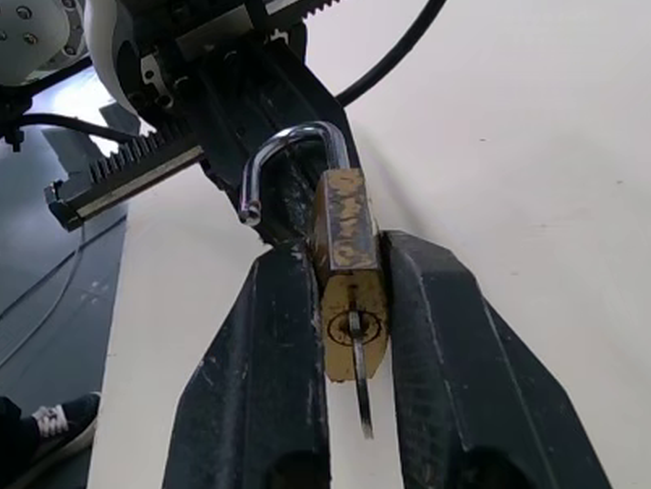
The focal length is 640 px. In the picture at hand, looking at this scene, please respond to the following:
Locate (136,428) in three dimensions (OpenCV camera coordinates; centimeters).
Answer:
(-7.5, 7.3, 25.4)

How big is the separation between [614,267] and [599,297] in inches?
0.60

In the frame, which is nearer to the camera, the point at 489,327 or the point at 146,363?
the point at 489,327

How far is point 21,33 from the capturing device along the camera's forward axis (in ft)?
0.76

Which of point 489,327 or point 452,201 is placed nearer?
point 489,327

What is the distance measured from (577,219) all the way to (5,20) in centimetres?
23.8

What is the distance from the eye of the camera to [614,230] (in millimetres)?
255

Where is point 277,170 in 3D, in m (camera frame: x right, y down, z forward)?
(-0.010, -0.016, 0.137)

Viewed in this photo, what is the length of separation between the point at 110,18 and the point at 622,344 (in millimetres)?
189

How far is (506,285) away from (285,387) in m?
0.20

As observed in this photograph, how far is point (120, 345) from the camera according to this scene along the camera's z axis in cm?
28.8

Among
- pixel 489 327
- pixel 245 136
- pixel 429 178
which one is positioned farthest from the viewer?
pixel 429 178

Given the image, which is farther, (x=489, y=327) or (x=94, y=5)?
(x=94, y=5)

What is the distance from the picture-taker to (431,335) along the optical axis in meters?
0.07

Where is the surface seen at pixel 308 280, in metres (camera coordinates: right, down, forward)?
(-0.002, 0.005, 0.081)

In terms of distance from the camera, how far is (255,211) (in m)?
0.12

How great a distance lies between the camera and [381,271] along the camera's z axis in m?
0.09

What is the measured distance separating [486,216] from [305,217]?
0.552 ft

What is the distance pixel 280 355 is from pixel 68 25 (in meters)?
0.21

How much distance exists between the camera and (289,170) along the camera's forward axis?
13.7 cm

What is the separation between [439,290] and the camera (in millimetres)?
78

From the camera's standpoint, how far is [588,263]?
24.7 centimetres

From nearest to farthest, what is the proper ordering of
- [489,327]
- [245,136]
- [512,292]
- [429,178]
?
1. [489,327]
2. [245,136]
3. [512,292]
4. [429,178]
